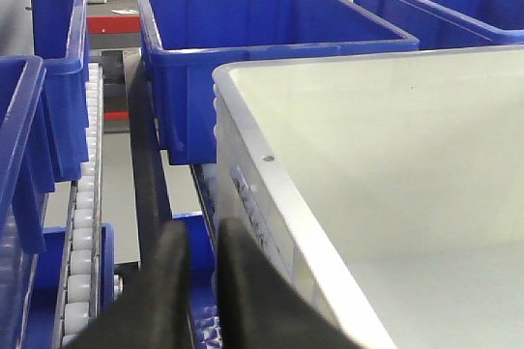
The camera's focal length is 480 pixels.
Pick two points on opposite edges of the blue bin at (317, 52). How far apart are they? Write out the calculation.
Physical size ≈ 34.6 cm
Edge pixels: (151, 73), (417, 40)
Size in the image = √((417 - 151)² + (73 - 40)²) = 268 px
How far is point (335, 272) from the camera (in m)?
0.186
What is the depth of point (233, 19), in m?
1.011
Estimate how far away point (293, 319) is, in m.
0.075
